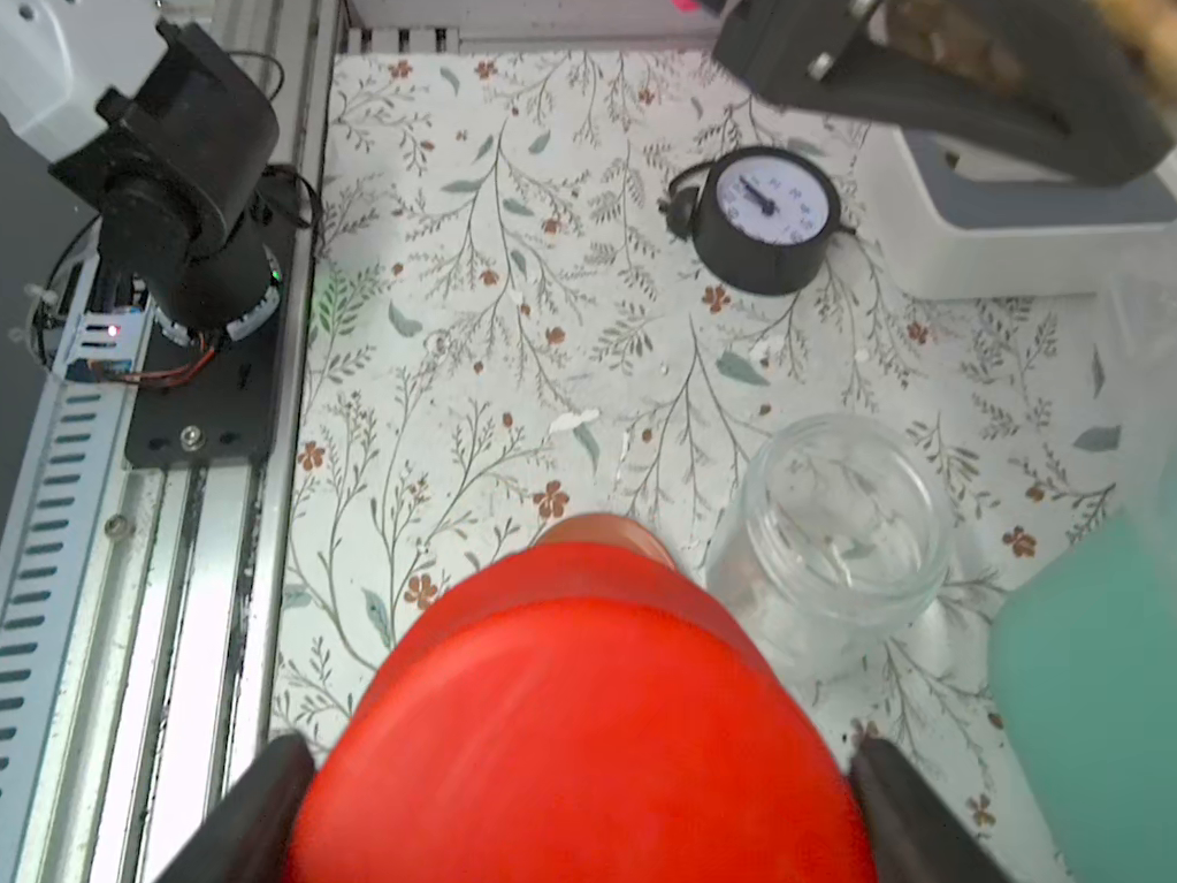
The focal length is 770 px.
To pick up the small dial, how wide is it across?

About 7.2 cm

the depth at the small dial?

About 48.6 cm

In this picture, how far from the camera is the red lid at (580, 862)?

About 7.2 cm

